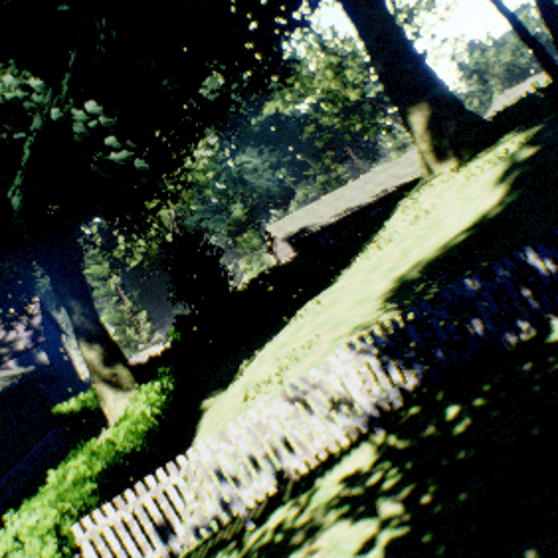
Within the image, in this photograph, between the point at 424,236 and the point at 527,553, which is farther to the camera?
the point at 424,236

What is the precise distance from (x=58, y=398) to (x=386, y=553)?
50.1 metres

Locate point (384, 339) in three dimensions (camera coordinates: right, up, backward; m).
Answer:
(1.61, -0.92, -10.73)

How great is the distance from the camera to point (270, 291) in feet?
152

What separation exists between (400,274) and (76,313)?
1529cm

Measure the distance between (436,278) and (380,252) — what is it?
632 cm

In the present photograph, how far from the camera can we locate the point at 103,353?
90.4 feet

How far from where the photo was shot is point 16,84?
16.6 meters

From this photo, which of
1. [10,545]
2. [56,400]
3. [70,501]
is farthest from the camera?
[56,400]

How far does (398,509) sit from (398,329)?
2.90 meters

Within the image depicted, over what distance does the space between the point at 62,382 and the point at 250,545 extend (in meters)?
51.4

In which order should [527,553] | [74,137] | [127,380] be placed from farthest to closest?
[127,380] → [74,137] → [527,553]

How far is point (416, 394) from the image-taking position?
10768 millimetres

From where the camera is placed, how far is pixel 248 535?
10425mm

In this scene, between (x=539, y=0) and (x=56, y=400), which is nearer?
(x=539, y=0)

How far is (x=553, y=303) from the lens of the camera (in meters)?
11.8

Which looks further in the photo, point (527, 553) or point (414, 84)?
point (414, 84)

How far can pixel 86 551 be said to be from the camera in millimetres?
9930

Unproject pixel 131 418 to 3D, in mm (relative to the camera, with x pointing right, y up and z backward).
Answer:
(-4582, -4242, -19410)

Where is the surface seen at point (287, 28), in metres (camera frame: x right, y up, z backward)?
(0.36, 11.54, -28.65)

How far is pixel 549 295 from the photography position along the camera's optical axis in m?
12.2

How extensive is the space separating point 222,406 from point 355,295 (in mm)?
5127

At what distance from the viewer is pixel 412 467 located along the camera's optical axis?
9682mm
